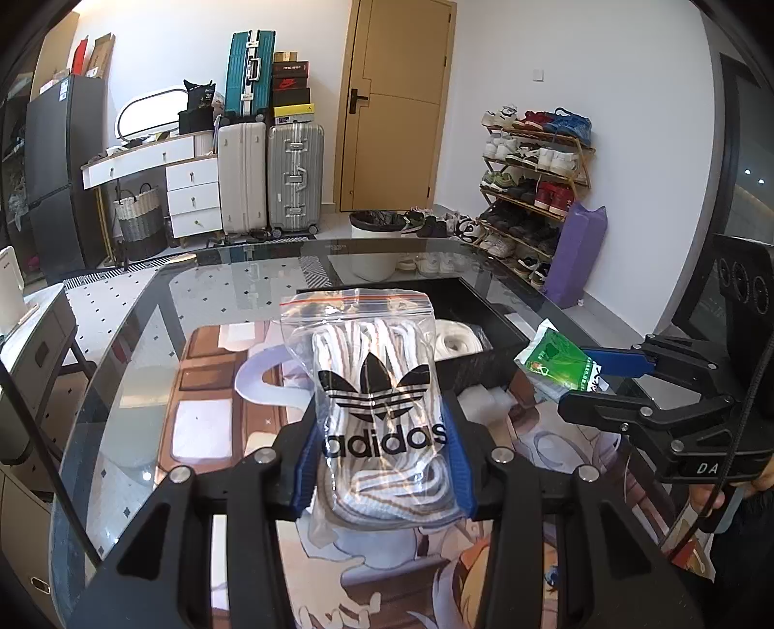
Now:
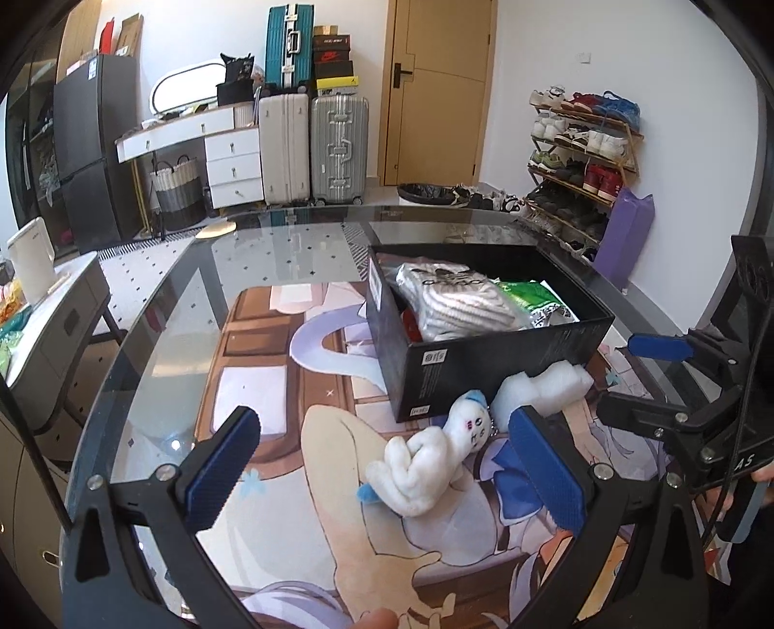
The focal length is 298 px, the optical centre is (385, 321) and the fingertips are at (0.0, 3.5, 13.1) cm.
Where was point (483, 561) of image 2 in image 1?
[405, 565]
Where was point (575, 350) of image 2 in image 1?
[489, 374]
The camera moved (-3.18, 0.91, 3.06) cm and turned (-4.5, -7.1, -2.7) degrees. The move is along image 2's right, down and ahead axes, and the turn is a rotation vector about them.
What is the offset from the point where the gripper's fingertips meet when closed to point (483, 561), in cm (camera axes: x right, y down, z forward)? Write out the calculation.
Match in image 1: (405, 565)
Lens distortion: too large to triangulate
Depth by eye: about 11.9 cm
Right of the camera: about 5.5 cm
Down from the camera: about 13.4 cm
Offset = (right, down, depth) - fingertips = (5.5, 13.4, 11.9) - (0.0, 3.5, 13.1) = (5.5, 9.9, -1.2) cm
Would the fingertips close on that exact spot? no
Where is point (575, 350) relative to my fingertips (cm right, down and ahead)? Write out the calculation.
Match in image 1: (489, 374)
Lens distortion: too large to triangulate
Depth by eye: about 19.2 cm
Right of the camera: about 14.4 cm
Down from the camera: about 2.2 cm
Offset = (right, down, depth) - fingertips = (14.4, 2.2, 19.2) - (0.0, 3.5, 13.1) = (14.4, -1.3, 6.1) cm
Would the fingertips close on that exact spot? no
